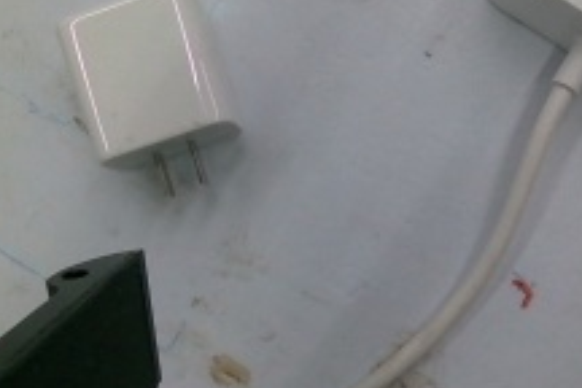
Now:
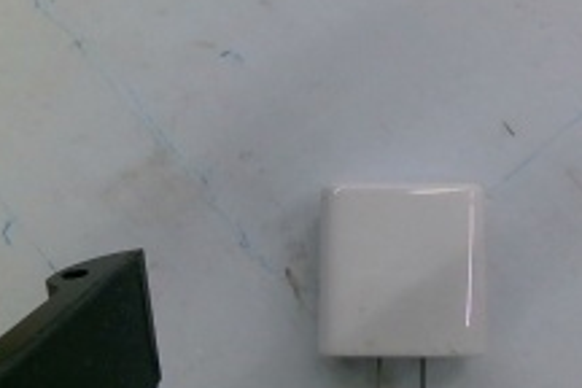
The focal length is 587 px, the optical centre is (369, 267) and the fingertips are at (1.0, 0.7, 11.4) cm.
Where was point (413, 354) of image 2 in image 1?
[167, 137]
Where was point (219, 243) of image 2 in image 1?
[13, 115]
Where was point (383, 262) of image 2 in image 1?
[122, 71]
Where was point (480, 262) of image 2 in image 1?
[198, 42]
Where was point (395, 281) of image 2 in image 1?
[136, 83]
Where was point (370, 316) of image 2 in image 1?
[123, 118]
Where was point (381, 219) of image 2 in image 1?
[109, 36]
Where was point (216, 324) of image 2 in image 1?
[34, 182]
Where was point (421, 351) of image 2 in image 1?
[172, 132]
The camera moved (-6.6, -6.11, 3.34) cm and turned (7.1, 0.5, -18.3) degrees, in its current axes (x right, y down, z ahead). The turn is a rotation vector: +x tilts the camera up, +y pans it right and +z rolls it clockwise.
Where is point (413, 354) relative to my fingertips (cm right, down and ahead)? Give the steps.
Match in image 1: (167, 137)
Lens distortion: small
Corrected for the turn = (167, 137) rotated by (-7.1, -0.5, 18.3) degrees = (205, 154)
Shift in x = 205 - 413 = -208 px
Pixels from centre = 205 - 369 = -164 px
Depth = (focal length * move right - pixels from centre * move ahead) / shift = (587 * (-6.6) - (-164) * 3.34) / (-208) = (-3874.2 - (-547.76)) / (-208) = -3326.44 / (-208) = 16.0 cm
Right of the camera = (x - centre x) * depth / focal length = (413 - 369) * 16.0 / 587 = 1.2 cm
Down from the camera = (y - centre y) * depth / focal length = (354 - 267) * 16.0 / 587 = 2.4 cm
Offset = (right, down, depth) - fingertips = (1.2, 2.4, 16.0) - (1.0, 0.7, 11.4) = (0.2, 1.7, 4.6) cm
Between the fingers? no
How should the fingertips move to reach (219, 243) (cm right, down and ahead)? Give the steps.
Match in image 1: (13, 115)
Lens distortion: small
Corrected for the turn = (13, 115) rotated by (-7.1, -0.5, 18.3) degrees = (71, 88)
Shift in y = 88 - 243 = -155 px
Pixels from centre = 88 - 267 = -179 px
Depth = (focal length * move down - pixels from centre * move ahead) / shift = (587 * (-6.11) - (-179) * 3.34) / (-155) = (-3586.57 - (-597.86)) / (-155) = -2988.71 / (-155) = 19.3 cm
Right of the camera = (x - centre x) * depth / focal length = (219 - 369) * 19.3 / 587 = -4.9 cm
Down from the camera = (y - centre y) * depth / focal length = (243 - 267) * 19.3 / 587 = -0.8 cm
Offset = (right, down, depth) - fingertips = (-4.9, -0.8, 19.3) - (1.0, 0.7, 11.4) = (-5.9, -1.5, 7.9) cm
Between the fingers? no
